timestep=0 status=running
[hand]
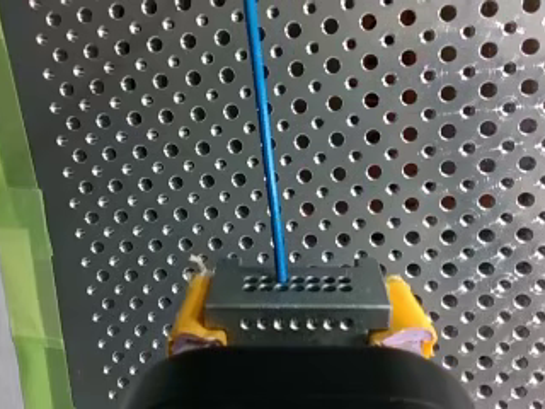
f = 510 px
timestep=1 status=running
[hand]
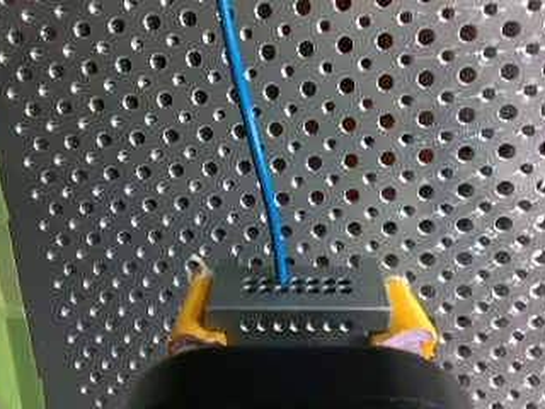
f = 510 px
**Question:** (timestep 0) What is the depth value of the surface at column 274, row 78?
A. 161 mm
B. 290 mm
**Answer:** B.

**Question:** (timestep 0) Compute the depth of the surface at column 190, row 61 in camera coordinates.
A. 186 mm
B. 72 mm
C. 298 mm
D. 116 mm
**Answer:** C.

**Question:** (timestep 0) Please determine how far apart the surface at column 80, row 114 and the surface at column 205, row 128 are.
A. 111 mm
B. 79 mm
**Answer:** B.

